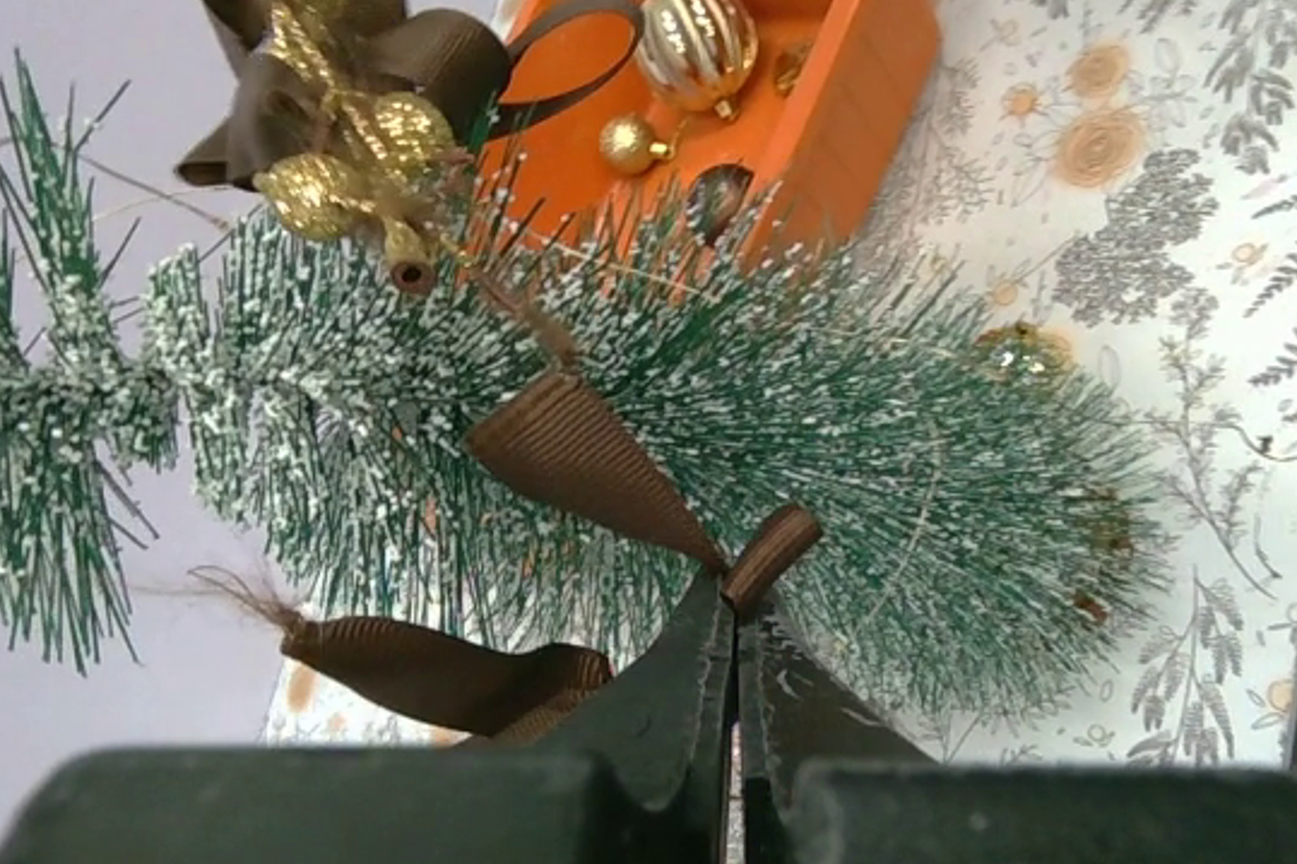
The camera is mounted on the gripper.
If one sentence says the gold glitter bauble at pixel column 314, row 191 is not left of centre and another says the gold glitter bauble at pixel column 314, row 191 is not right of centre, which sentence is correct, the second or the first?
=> the second
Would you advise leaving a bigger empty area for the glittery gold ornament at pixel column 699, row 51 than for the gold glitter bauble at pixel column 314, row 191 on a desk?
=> yes
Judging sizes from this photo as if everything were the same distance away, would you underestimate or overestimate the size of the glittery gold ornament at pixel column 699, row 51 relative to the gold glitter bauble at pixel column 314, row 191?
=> underestimate
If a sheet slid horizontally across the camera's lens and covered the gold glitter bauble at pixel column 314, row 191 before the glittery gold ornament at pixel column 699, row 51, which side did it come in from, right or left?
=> left
